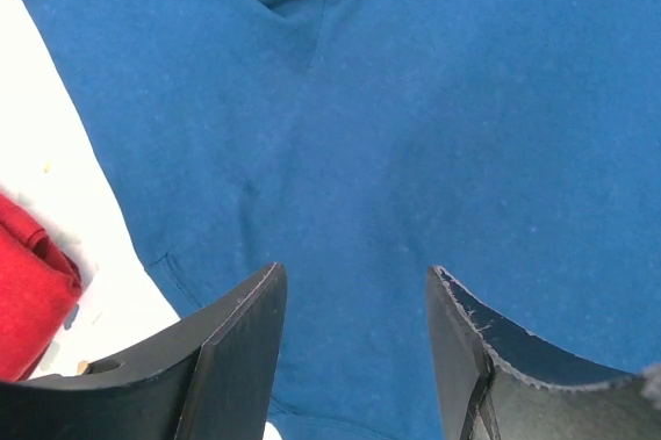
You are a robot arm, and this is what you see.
**Question:** How far ahead, along the approach direction, is the red t-shirt at (29, 301) from the gripper fingers?
**Answer:** Approx. 3.5 centimetres.

**Question:** To get my fingers lined up with the red t-shirt at (29, 301), which way and how far do I move sideways?
**Answer:** Left 17.1 centimetres.

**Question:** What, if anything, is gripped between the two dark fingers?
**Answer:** Nothing is gripped between the fingers.

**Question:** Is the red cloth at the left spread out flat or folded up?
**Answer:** Folded up

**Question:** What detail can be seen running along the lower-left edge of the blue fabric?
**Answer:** A line of stitching runs along the hem.

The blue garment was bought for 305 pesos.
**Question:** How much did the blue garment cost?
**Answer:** 305 pesos

